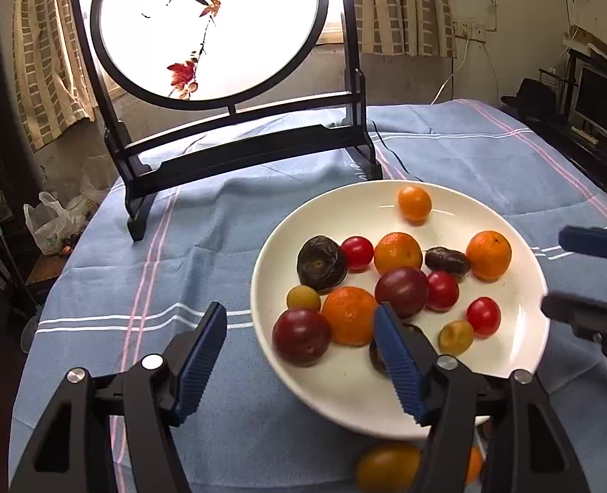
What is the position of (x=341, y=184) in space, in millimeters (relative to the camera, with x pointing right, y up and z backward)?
(52, 84, -368)

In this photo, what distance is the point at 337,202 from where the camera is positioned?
0.29 m

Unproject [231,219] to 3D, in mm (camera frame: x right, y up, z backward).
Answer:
(-87, 32, -328)

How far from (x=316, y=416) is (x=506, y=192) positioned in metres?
0.37

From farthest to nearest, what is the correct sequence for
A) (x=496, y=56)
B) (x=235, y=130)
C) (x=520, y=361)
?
(x=496, y=56)
(x=235, y=130)
(x=520, y=361)

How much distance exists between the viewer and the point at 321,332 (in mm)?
172

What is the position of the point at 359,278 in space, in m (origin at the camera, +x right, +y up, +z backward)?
(0.049, -0.028, -0.240)

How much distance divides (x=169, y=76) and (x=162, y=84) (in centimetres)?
1.4

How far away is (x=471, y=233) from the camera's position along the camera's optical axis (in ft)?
0.83

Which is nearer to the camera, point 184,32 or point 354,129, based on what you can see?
point 184,32

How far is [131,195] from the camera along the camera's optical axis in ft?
1.09

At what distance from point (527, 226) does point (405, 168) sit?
7.65 inches

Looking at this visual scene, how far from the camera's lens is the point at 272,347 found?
0.579ft

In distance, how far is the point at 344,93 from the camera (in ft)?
1.10

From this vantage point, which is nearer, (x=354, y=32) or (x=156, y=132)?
(x=354, y=32)

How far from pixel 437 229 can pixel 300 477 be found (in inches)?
10.15

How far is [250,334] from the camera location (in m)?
0.22

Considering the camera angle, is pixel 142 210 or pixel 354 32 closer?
pixel 354 32

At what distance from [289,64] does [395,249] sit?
266mm

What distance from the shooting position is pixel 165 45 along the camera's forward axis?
0.778 feet

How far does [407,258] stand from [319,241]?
0.241ft

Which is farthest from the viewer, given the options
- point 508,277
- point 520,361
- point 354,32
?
point 354,32

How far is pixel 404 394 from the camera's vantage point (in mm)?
77
